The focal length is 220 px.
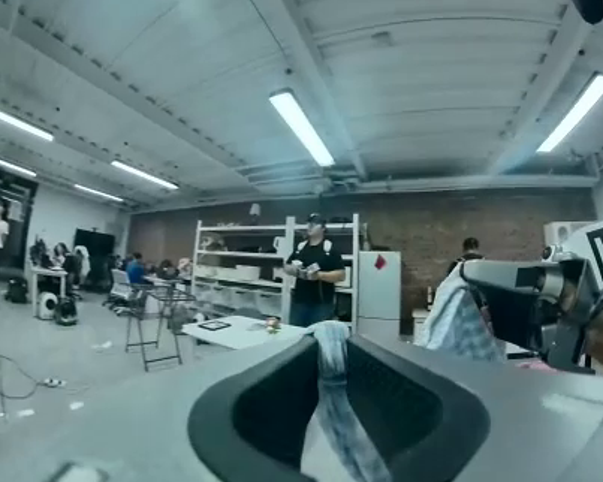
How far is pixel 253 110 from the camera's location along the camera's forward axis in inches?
88.13

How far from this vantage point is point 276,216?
4.035m

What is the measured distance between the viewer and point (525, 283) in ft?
0.487

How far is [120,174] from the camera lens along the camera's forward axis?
3940 mm

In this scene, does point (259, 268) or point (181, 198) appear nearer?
point (259, 268)

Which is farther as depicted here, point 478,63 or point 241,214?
point 241,214

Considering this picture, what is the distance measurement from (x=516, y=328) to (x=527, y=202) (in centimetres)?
377.8

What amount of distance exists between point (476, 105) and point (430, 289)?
238.7 cm

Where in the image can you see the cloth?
(343, 412)

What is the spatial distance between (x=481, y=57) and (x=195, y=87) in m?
2.578

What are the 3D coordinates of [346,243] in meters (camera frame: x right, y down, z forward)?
(0.684, 0.037, 3.411)

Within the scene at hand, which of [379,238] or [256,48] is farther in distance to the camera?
[379,238]

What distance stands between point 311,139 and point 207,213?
11.287 feet

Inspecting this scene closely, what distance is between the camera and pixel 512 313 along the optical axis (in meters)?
0.171

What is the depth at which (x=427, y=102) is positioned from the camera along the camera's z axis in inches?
68.92

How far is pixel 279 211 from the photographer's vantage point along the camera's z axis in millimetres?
4015

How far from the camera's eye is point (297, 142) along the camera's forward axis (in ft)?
9.323

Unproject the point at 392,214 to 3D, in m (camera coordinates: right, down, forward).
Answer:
(1.376, -0.390, 3.229)
